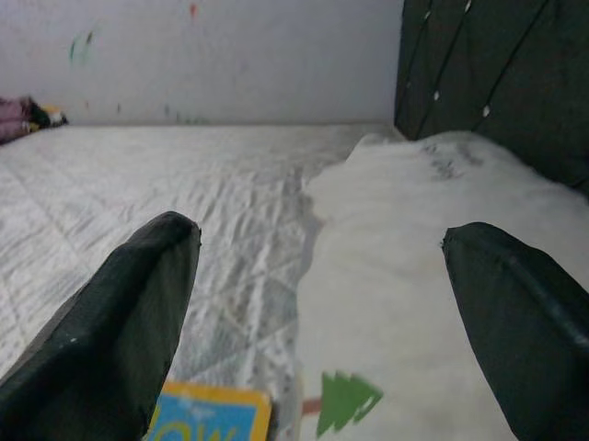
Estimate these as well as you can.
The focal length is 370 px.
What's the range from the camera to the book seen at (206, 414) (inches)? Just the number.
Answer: 13
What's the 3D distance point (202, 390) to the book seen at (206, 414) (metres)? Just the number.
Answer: 0.03
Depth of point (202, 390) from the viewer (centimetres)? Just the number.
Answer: 36
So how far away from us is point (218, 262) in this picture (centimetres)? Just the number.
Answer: 56
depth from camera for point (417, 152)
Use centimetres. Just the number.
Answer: 48
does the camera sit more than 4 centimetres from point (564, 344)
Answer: Yes.
